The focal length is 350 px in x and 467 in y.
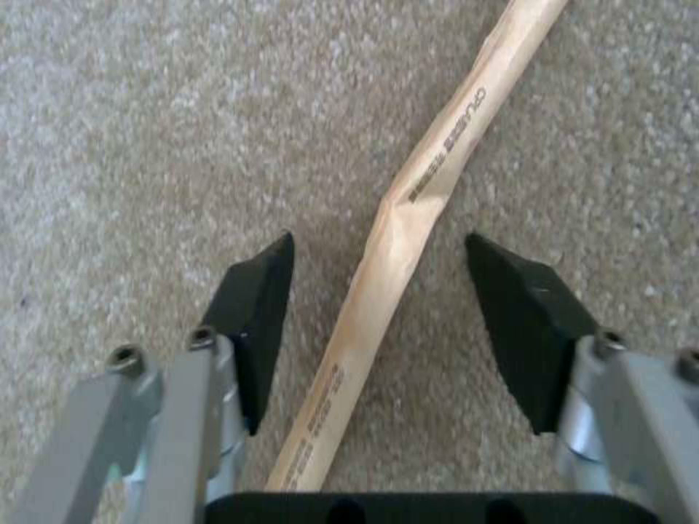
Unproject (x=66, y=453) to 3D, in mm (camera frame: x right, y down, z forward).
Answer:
(-49, 25, 60)

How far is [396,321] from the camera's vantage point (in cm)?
13.1

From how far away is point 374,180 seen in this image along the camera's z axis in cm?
13.4

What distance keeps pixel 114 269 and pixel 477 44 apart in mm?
160

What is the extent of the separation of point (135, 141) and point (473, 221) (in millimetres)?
142

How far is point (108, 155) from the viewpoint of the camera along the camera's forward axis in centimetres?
15.2

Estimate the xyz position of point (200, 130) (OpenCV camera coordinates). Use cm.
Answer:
(-6.3, -4.1, 14.7)

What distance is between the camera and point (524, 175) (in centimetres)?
12.7

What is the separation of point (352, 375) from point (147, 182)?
0.10 m

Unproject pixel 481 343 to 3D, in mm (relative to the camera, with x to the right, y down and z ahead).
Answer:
(46, 22, 124)

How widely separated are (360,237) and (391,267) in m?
0.01

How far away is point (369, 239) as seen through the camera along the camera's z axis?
13.1cm

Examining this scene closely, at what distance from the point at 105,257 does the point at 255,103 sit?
0.262ft

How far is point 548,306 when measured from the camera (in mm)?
89

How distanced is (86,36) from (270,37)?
0.290 feet

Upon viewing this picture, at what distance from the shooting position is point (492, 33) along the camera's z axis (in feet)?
0.43

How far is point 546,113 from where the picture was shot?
0.420 feet

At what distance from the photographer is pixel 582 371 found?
79mm
